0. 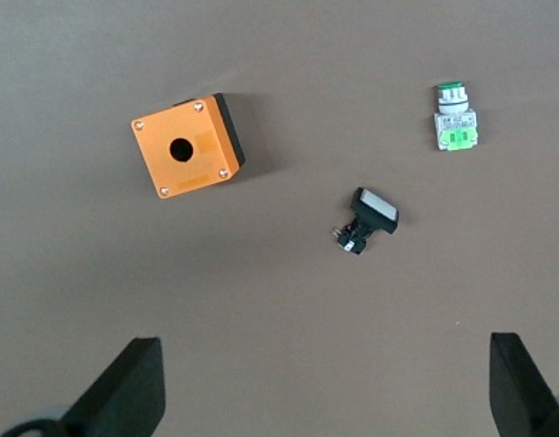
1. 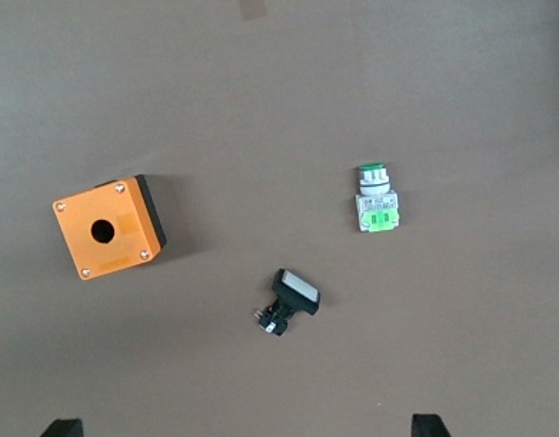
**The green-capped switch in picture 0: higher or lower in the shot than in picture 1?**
Higher.

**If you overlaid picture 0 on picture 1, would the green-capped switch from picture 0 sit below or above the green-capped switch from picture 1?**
Above.

